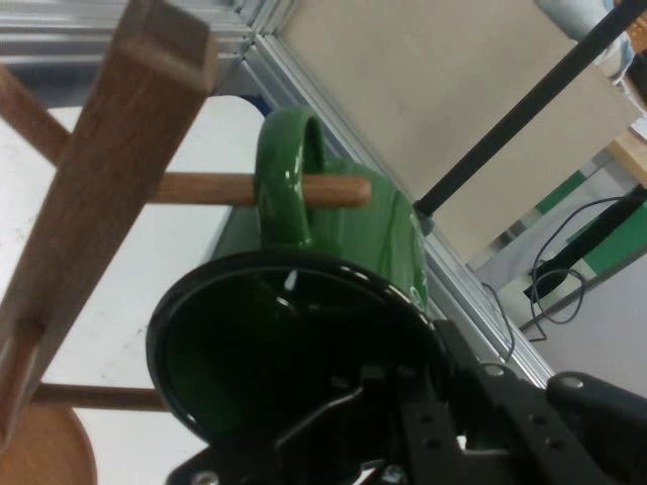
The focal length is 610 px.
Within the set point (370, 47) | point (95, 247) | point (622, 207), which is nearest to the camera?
point (95, 247)

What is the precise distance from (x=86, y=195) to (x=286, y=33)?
0.877 metres

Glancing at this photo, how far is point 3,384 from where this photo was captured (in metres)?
0.181

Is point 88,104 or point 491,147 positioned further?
point 491,147

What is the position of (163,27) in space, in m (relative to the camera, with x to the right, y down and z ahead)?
(-0.035, -0.047, 0.134)

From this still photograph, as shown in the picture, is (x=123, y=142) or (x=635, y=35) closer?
(x=123, y=142)

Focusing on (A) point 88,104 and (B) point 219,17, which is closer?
(A) point 88,104

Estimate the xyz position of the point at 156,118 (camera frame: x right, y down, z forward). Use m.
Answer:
(-0.038, -0.028, 0.141)

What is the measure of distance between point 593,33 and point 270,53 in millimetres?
490

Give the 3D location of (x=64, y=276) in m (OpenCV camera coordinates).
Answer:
(-0.076, 0.010, 0.180)

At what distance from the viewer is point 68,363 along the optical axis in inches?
16.63

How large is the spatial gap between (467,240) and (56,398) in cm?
70.9

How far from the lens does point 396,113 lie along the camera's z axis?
35.45 inches

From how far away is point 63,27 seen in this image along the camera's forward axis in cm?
69.7

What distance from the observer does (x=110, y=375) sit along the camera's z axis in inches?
17.11

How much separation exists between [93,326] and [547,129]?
1.937ft

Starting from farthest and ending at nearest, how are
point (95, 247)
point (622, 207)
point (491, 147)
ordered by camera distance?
point (622, 207), point (491, 147), point (95, 247)

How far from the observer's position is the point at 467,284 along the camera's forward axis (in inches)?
34.04

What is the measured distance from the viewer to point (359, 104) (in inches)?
36.70

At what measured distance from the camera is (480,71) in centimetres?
80.8

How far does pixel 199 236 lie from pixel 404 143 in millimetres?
439

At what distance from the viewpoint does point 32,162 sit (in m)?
0.509

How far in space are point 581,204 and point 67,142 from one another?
889 millimetres
